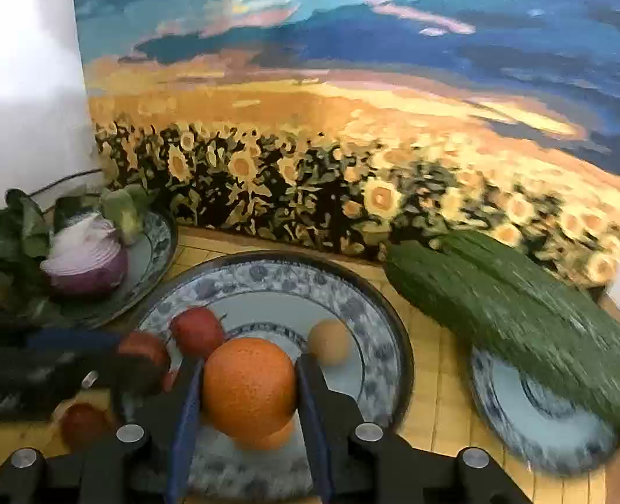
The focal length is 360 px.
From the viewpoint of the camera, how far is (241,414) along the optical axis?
99 millimetres

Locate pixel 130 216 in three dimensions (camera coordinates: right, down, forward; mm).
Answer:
(-153, -32, 280)

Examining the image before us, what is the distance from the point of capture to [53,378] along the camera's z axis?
0.10m

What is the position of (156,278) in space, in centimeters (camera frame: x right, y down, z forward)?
(-11.1, 1.8, 24.4)

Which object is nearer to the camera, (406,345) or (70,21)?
(406,345)

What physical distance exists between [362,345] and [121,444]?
0.17 m

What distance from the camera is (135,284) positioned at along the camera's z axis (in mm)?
251

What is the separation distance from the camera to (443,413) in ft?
0.61

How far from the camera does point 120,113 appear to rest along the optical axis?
279mm

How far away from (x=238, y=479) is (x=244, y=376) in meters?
0.09

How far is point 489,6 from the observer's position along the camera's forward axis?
6.47 inches

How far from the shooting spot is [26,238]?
187mm

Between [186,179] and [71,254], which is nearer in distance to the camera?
[71,254]

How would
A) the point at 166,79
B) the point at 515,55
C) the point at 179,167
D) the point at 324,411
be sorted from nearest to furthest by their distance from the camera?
1. the point at 324,411
2. the point at 515,55
3. the point at 166,79
4. the point at 179,167

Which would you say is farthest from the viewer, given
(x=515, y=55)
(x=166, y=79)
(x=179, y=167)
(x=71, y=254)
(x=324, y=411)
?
(x=179, y=167)

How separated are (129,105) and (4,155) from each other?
20.2cm

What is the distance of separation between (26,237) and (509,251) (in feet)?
1.08

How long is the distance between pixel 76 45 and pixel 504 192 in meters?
0.43

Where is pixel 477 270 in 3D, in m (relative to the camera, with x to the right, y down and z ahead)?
(0.102, 0.010, 0.200)

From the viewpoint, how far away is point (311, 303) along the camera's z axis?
0.24m

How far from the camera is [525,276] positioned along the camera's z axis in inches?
7.88

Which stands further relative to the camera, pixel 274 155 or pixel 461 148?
pixel 274 155

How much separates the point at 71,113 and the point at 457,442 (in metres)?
0.47
